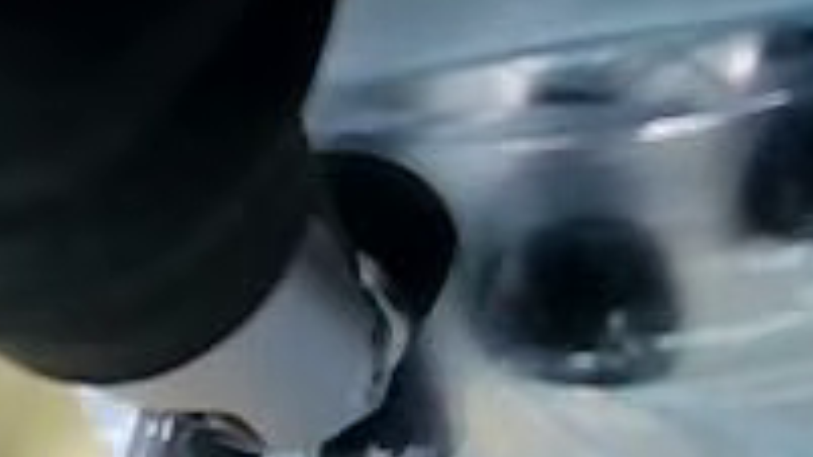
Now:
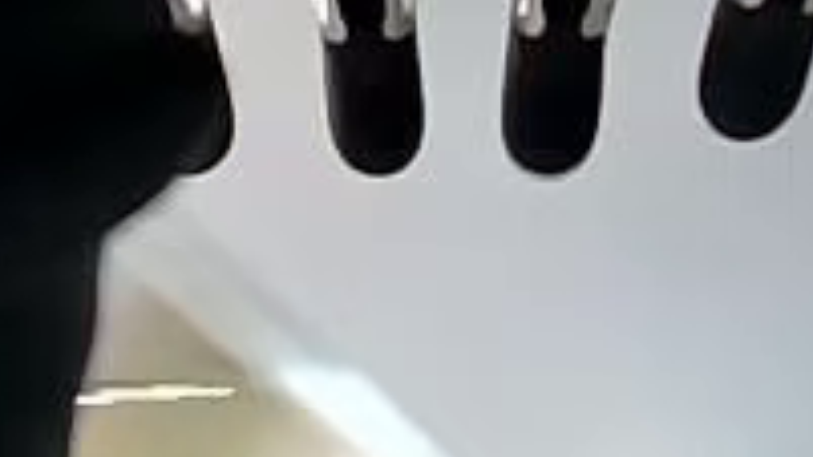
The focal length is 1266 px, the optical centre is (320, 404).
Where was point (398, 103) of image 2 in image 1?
moved
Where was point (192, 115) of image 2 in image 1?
on the gripper
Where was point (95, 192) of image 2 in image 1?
on the gripper
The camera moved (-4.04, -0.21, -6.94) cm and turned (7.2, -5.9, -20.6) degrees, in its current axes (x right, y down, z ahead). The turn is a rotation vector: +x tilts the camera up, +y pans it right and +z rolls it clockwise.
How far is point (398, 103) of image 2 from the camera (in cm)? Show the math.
In image 1: it moved, so can't triangulate
Depth by eye ≈ 19.8 cm
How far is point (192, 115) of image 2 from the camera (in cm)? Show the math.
In image 1: it moves with the camera, so can't triangulate
Depth by eye ≈ 8.1 cm
